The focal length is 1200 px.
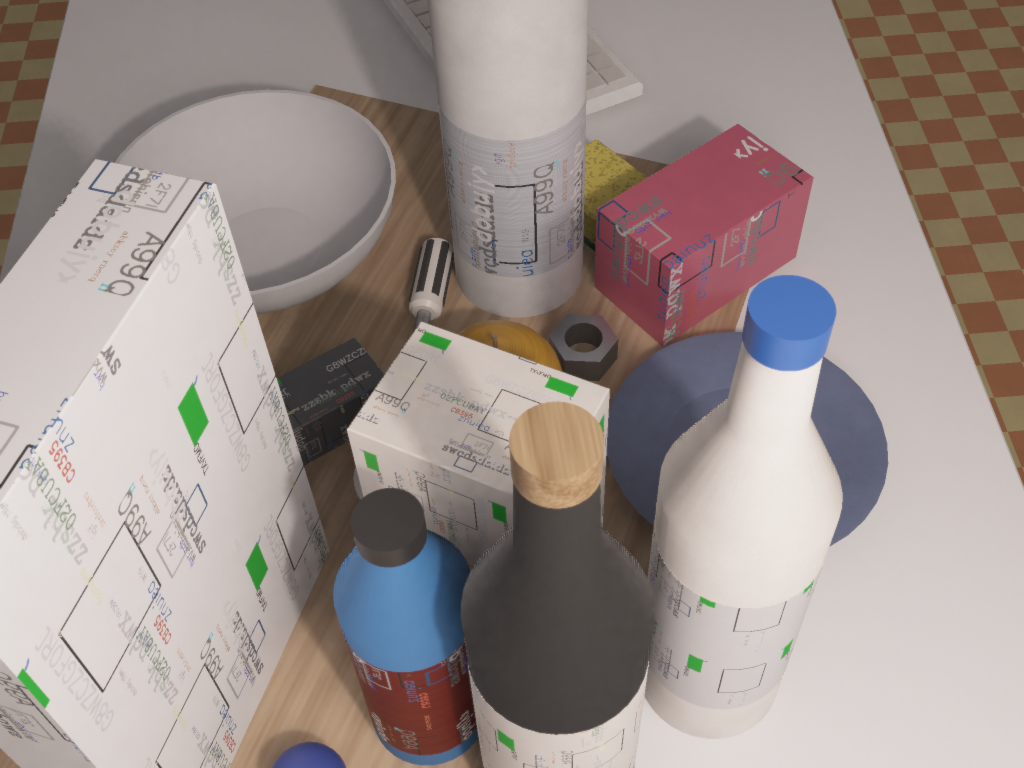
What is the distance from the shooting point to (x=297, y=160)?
34.50 inches

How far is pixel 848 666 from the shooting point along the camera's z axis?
65.0 centimetres

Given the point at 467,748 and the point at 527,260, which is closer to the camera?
the point at 467,748

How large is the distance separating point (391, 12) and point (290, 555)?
556 millimetres

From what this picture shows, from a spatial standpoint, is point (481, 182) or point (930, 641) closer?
point (930, 641)

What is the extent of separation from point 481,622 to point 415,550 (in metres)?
0.049

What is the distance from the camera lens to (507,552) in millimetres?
433

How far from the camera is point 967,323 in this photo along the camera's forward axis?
5.310 ft

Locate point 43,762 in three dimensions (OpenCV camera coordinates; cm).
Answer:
(-19.8, 16.0, 50.7)

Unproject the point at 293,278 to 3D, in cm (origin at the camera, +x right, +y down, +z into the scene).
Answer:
(-15.1, -7.3, 82.8)

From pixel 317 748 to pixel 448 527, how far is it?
0.135 metres

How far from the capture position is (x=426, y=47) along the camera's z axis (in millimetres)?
964

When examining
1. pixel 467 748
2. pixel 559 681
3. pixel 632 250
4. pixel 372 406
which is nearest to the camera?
pixel 559 681

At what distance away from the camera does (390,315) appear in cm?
81.0

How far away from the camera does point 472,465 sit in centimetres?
52.0

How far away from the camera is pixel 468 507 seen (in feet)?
1.766

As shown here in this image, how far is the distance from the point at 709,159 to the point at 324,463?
31.6 centimetres
